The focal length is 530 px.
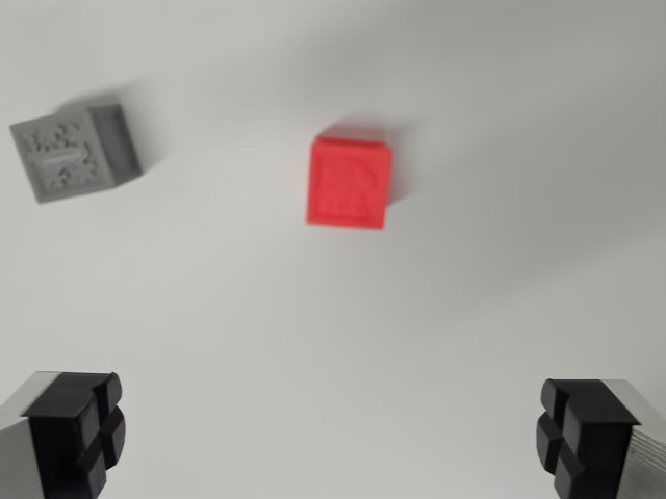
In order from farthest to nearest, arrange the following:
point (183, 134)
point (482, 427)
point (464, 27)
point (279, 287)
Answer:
point (482, 427) > point (279, 287) > point (183, 134) > point (464, 27)

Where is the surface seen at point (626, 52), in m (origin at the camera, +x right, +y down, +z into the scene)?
(0.200, -0.139, 0.371)

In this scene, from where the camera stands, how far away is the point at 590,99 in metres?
0.381

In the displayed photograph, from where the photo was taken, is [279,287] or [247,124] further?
[279,287]

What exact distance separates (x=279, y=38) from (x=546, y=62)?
189mm

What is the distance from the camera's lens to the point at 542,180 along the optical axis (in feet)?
1.307

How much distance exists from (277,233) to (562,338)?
0.249m

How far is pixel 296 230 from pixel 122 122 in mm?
148

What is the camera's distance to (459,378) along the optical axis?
1.476 feet

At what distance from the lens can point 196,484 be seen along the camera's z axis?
0.487 m

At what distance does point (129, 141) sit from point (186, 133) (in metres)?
0.042

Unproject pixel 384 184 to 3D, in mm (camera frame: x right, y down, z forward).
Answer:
(29, -45, 352)

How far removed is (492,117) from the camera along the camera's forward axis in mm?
386

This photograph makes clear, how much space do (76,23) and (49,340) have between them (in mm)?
253

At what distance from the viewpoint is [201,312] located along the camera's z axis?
17.12 inches

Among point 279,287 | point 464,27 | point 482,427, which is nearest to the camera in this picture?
point 464,27

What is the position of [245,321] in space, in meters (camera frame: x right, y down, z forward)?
(-0.079, 0.059, 0.437)

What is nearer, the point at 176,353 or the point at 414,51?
the point at 414,51

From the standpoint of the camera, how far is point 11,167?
0.402m

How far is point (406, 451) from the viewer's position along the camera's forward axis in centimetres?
47.2

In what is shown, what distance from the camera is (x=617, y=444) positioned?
90mm

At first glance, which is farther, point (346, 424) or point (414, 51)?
point (346, 424)

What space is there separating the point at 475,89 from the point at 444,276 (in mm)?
143
